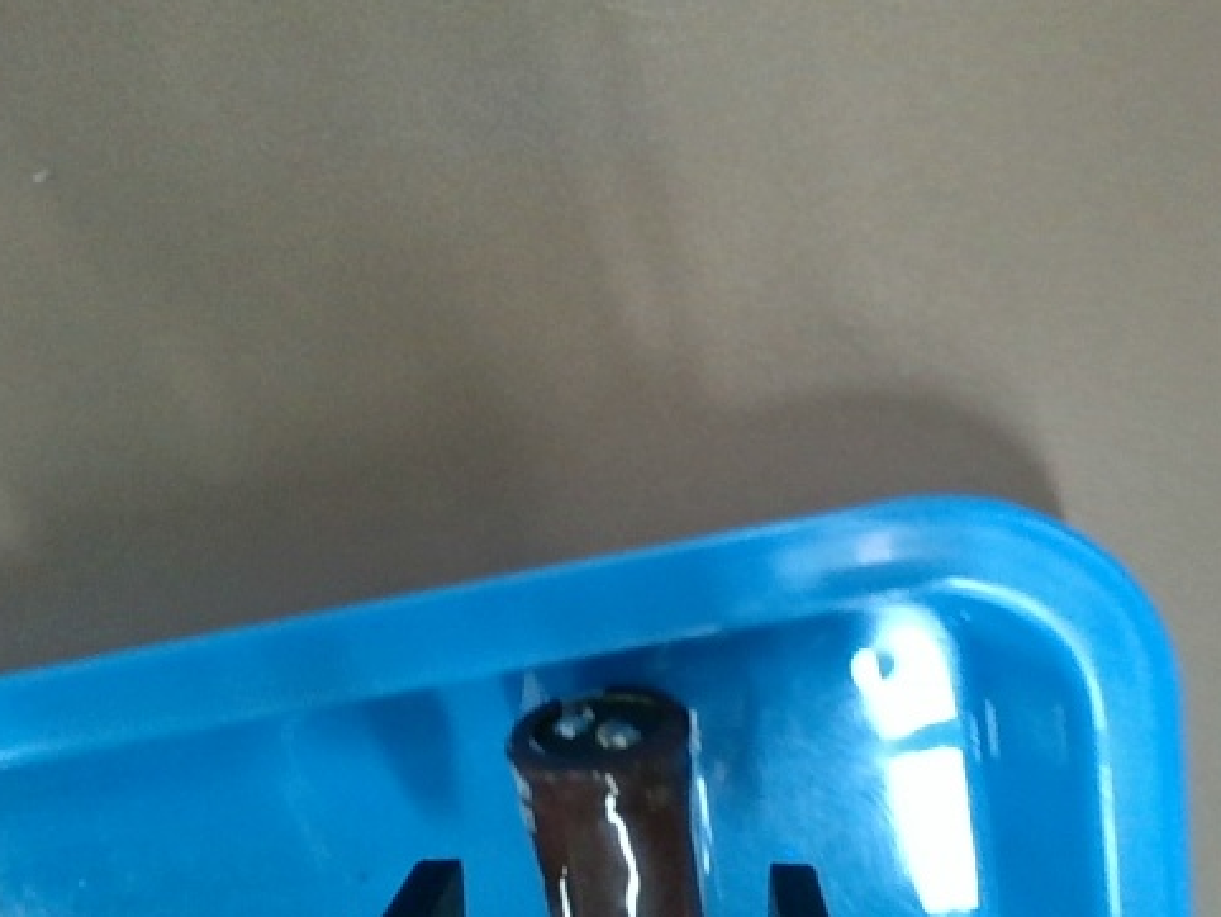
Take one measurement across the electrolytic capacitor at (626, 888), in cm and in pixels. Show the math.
Actual size: about 2.5 cm
Edge pixels: (545, 897), (704, 880)
Size in pixels = sqrt((704 - 545)^2 + (897 - 880)^2) = 160 px
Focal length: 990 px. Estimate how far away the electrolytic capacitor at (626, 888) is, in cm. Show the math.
Distance from the camera = focal length * actual size / size in pixels = 990 * 2.5 / 160 = 15.5 cm
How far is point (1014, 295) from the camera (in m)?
0.15
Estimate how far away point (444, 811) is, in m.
0.18
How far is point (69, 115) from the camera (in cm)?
14.5
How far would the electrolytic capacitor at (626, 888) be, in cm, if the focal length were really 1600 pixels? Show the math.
Distance from the camera = focal length * actual size / size in pixels = 1600 * 2.5 / 160 = 25.0 cm
